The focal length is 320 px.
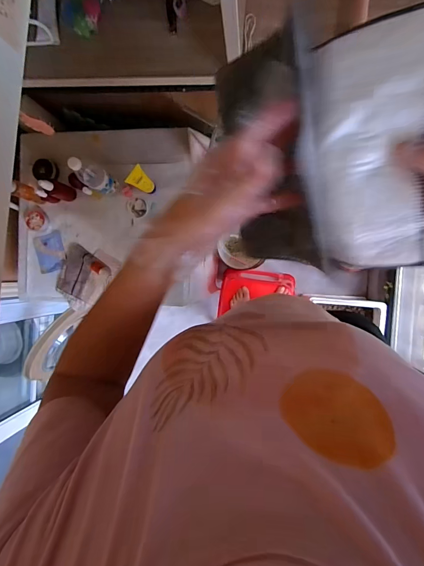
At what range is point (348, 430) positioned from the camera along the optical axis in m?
0.194

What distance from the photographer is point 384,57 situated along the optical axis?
25.4 cm

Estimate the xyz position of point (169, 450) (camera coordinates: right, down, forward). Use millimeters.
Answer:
(-26, 103, 194)

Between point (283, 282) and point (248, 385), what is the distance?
1.305 m

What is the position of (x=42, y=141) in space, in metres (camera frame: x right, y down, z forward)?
(-0.593, -0.495, 1.104)

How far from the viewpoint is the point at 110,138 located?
1.059m

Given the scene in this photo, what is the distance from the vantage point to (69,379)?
1.049 feet

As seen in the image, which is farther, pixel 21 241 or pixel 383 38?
pixel 21 241

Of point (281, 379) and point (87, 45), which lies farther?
point (87, 45)

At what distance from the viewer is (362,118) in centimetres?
28.1

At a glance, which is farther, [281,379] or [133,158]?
[133,158]

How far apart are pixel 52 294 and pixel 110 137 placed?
572mm

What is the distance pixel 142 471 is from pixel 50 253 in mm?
1052

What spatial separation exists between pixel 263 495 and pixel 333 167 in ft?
0.936

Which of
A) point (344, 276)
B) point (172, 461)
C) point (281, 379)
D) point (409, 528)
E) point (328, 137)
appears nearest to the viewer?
point (409, 528)

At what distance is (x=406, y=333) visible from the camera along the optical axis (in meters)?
1.516

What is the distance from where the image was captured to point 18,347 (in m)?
1.580

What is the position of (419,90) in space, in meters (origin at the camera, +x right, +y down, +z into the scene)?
(0.166, -0.153, 0.252)

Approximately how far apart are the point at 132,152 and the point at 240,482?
1.137 metres

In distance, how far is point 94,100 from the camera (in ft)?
3.887

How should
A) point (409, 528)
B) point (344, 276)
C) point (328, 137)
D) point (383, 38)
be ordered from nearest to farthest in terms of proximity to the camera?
1. point (409, 528)
2. point (383, 38)
3. point (328, 137)
4. point (344, 276)

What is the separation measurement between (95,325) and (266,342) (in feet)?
0.582

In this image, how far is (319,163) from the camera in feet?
1.030
